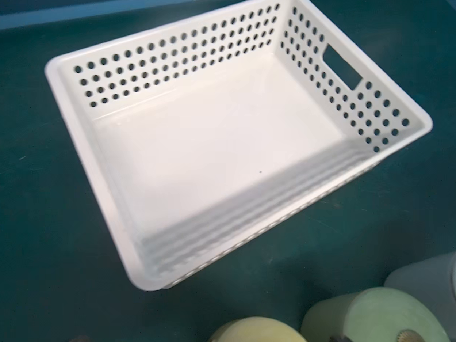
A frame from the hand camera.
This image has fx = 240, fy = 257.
[request] What's the along-axis gap between the gripper tips and the green canister at x=379, y=317 (millimetres)? Leave out the unit.
[reply] 57
[request] How far must the end effector move forward until its tips are level with the white perforated basket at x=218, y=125 (millimetres)? Leave out the unit.
[reply] 277
[request] how far up or down should you move the gripper, in its own frame, to line up on the white perforated basket (millimetres)? Leave out the unit. Use signs: + is down.
[reply] -22
